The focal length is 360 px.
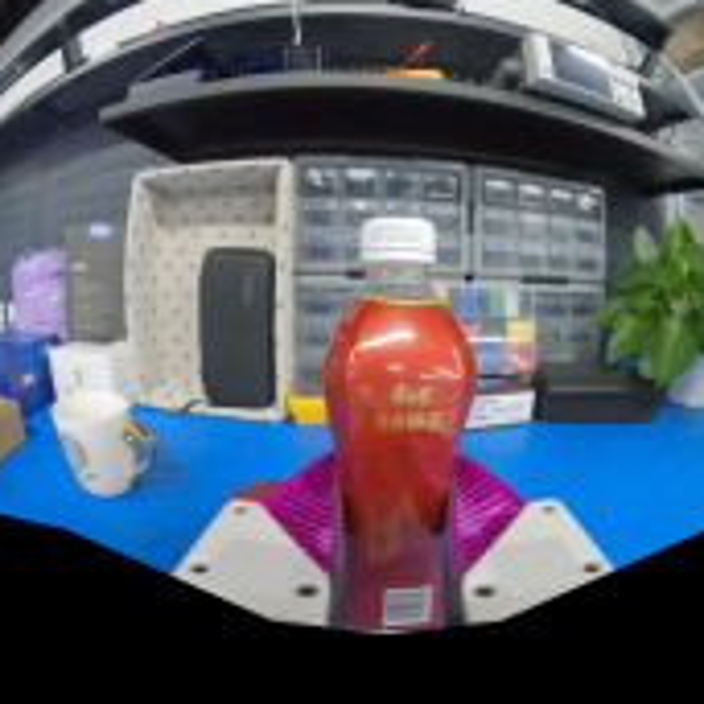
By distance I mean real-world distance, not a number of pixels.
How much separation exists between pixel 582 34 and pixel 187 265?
1.147 metres

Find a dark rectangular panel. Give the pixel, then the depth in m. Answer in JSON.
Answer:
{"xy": [236, 327], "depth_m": 0.462}

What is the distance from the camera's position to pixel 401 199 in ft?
1.706

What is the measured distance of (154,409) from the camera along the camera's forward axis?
49.3 cm

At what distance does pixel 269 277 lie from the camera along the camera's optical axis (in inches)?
17.76

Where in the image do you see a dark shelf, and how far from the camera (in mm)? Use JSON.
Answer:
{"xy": [380, 96], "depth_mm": 383}

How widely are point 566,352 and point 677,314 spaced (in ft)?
0.843

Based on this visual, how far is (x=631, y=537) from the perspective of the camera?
19.3 centimetres

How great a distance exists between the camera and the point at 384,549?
0.116 meters

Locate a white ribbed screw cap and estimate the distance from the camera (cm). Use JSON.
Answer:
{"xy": [397, 249], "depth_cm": 10.4}

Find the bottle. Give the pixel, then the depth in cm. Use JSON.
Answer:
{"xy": [397, 434], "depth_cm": 10.1}

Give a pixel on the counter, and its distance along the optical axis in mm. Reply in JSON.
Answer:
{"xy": [627, 475], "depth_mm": 284}

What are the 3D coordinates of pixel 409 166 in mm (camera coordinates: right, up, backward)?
(86, 288, -505)

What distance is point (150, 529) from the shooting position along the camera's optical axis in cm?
23.6

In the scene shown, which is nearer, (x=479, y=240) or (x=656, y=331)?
(x=656, y=331)

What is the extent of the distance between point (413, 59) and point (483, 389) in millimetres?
465

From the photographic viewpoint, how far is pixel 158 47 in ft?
1.379

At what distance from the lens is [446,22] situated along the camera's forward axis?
1.317 feet

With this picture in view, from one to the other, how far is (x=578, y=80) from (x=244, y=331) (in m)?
0.574

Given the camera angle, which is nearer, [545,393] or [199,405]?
[545,393]

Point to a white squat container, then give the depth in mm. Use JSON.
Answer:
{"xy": [100, 438], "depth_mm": 244}

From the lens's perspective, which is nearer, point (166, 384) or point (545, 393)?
point (545, 393)

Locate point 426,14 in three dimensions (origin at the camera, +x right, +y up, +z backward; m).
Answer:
(0.108, 0.564, -0.391)
